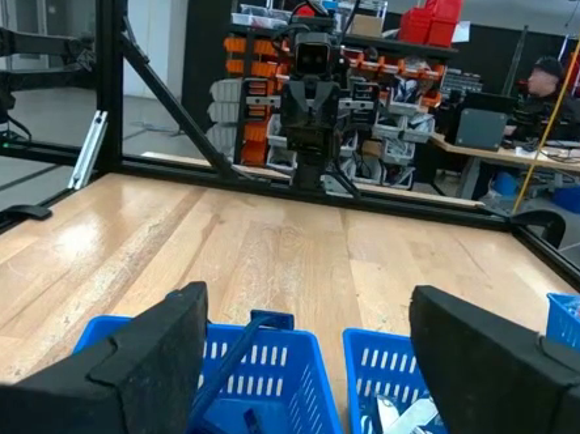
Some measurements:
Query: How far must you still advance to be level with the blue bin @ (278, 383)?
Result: 14.9 cm
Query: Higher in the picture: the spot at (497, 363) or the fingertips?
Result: the fingertips
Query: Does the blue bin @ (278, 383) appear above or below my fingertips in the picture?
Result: below
